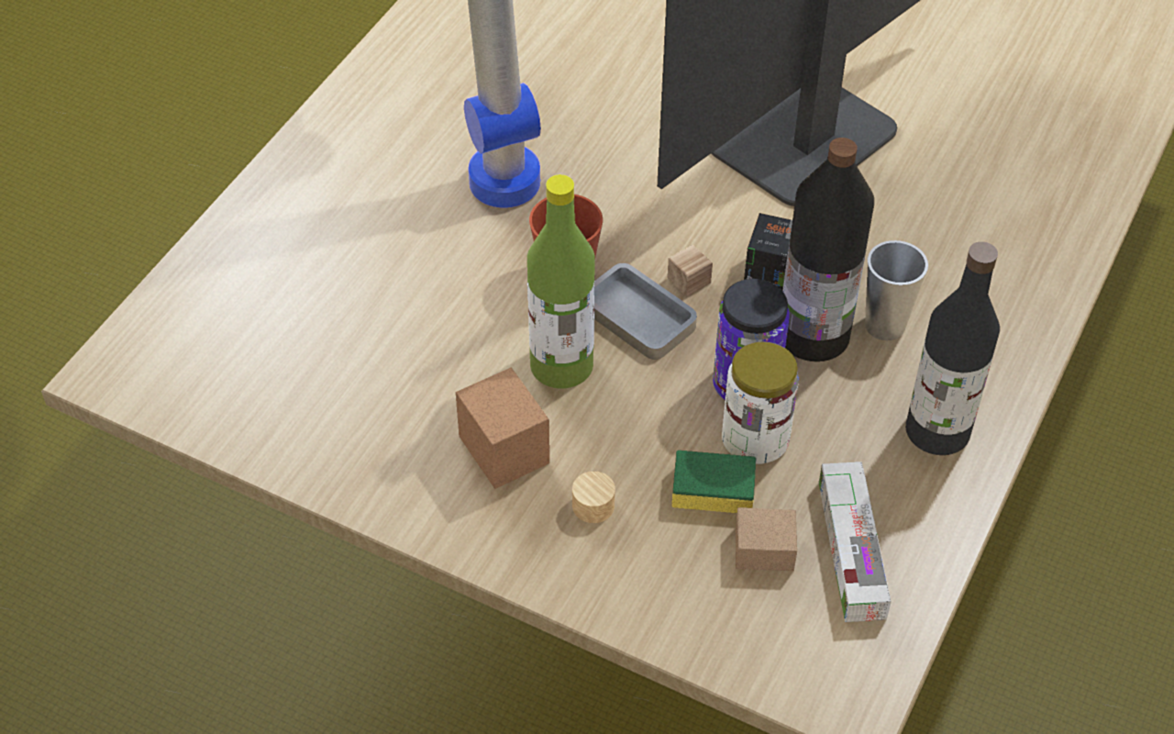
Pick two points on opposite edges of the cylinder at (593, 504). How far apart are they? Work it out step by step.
True size ≈ 5.6 cm
Edge pixels: (593, 472), (593, 522)
Size in the image = 522 − 472 = 50 px
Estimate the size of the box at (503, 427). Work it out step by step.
True size ≈ 11.7 cm
Edge pixels: (481, 380), (525, 473)
Size in the image = √((525 − 481)² + (473 − 380)²) = 103 px
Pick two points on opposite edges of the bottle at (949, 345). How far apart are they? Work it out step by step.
True size ≈ 7.4 cm
Edge pixels: (926, 339), (992, 357)
Size in the image = √((992 − 926)² + (357 − 339)²) = 68 px
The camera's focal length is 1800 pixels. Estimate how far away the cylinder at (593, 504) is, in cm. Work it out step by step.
Distance from the camera = focal length × true size ÷ size in the image = 1800 × 5.6 ÷ 50 = 201.6 cm
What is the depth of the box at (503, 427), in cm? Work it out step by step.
Distance from the camera = focal length × true size ÷ size in the image = 1800 × 11.7 ÷ 103 = 204.5 cm
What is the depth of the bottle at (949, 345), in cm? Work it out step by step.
Distance from the camera = focal length × true size ÷ size in the image = 1800 × 7.4 ÷ 68 = 195.9 cm
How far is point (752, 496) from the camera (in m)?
1.997
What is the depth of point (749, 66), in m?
2.181
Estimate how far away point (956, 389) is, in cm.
198.2
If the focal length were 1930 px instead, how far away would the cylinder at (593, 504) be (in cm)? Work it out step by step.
Distance from the camera = focal length × true size ÷ size in the image = 1930 × 5.6 ÷ 50 = 216.2 cm
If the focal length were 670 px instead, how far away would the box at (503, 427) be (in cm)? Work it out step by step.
Distance from the camera = focal length × true size ÷ size in the image = 670 × 11.7 ÷ 103 = 76.1 cm
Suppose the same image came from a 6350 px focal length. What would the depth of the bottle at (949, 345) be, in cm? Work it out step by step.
Distance from the camera = focal length × true size ÷ size in the image = 6350 × 7.4 ÷ 68 = 691.0 cm
